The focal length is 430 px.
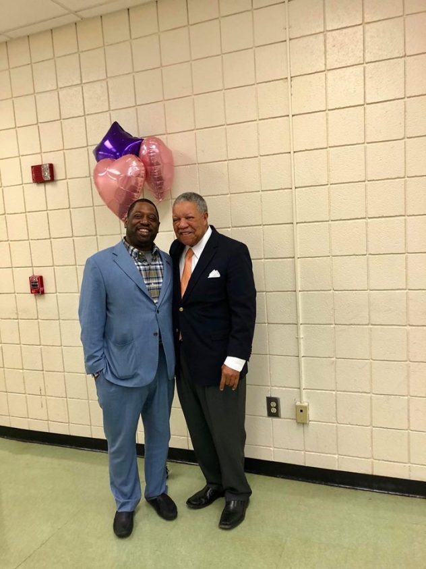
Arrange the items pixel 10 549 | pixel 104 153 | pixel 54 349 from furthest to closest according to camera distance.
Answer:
pixel 54 349 → pixel 104 153 → pixel 10 549

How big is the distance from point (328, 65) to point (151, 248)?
1261mm

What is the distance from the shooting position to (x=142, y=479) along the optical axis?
258 cm

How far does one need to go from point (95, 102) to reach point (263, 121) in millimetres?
1073

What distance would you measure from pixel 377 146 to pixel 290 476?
1.85 meters

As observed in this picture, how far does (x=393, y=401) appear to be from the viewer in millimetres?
2242

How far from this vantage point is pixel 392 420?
225 centimetres

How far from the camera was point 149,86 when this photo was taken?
2.49 metres

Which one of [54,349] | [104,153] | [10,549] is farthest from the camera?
[54,349]

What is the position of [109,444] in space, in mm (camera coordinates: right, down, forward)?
(-517, 798, 2158)

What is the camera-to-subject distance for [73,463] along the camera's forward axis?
281 centimetres

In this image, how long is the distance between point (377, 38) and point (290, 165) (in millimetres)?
695

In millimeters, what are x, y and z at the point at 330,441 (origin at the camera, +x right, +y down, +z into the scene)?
(648, 862, 2381)

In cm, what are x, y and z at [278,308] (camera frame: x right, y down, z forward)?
(36, 13, 238)

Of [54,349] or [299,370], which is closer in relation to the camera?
[299,370]

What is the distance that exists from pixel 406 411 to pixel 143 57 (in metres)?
2.42

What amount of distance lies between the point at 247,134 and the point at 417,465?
1.95 meters

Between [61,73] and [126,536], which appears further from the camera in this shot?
[61,73]

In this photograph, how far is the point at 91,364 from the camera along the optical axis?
202cm

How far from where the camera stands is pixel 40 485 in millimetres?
2578

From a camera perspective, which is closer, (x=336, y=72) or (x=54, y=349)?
(x=336, y=72)

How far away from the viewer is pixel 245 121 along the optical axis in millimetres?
2324

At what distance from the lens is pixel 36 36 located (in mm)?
2721
